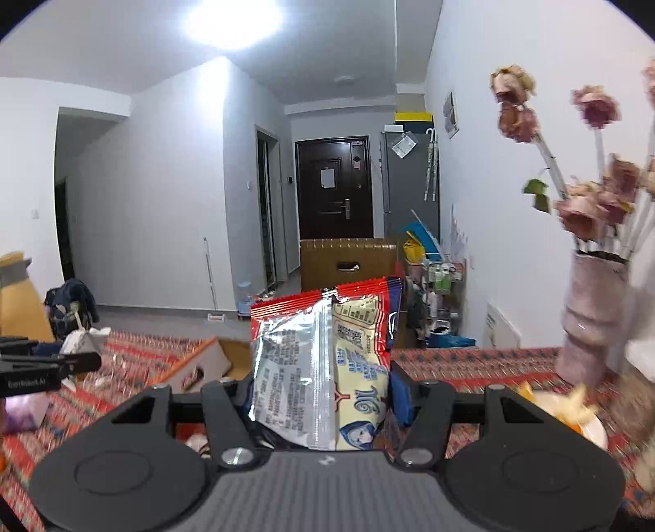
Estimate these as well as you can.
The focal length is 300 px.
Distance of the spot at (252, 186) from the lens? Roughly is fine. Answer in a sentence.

The scene depth at the spot at (252, 186) is 10 feet.

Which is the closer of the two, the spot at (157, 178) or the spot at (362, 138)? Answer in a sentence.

Of the spot at (157, 178) and the spot at (362, 138), the camera is closer to the spot at (157, 178).

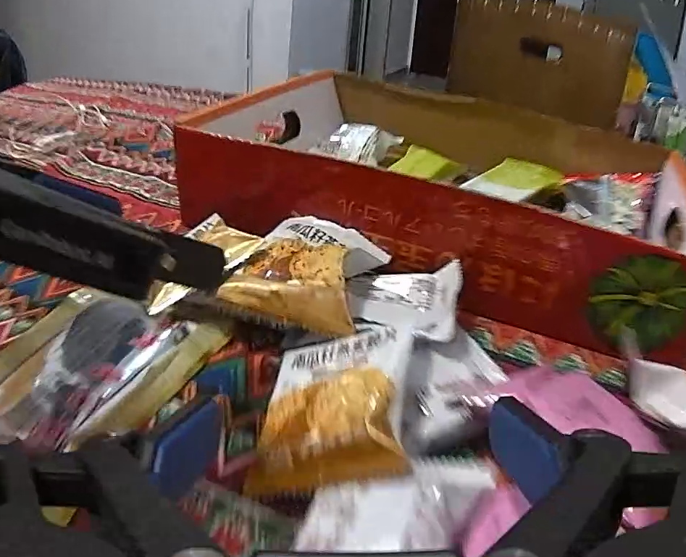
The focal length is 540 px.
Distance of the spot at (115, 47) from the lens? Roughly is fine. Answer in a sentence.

The scene depth at the spot at (115, 47) is 10 feet.

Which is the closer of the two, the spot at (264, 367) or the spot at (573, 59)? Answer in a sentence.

Of the spot at (264, 367) and the spot at (573, 59), the camera is closer to the spot at (264, 367).

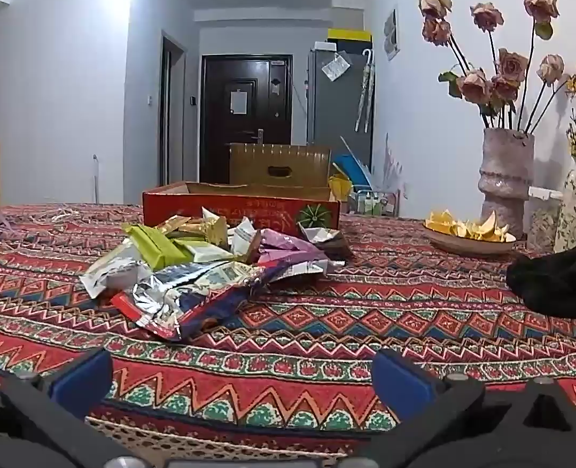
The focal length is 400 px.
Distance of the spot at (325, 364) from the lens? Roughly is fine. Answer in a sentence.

The scene depth at the spot at (325, 364) is 1 foot.

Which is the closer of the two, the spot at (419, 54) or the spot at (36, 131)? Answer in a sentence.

Of the spot at (419, 54) and the spot at (36, 131), the camera is closer to the spot at (419, 54).

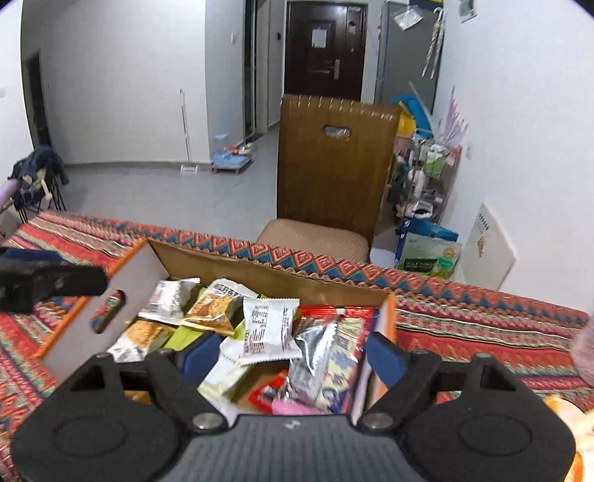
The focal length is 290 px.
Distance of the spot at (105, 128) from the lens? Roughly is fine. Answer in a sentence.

The scene depth at the spot at (105, 128) is 8 feet.

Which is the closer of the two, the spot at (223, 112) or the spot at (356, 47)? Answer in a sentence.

Of the spot at (223, 112) and the spot at (356, 47), the camera is closer to the spot at (223, 112).

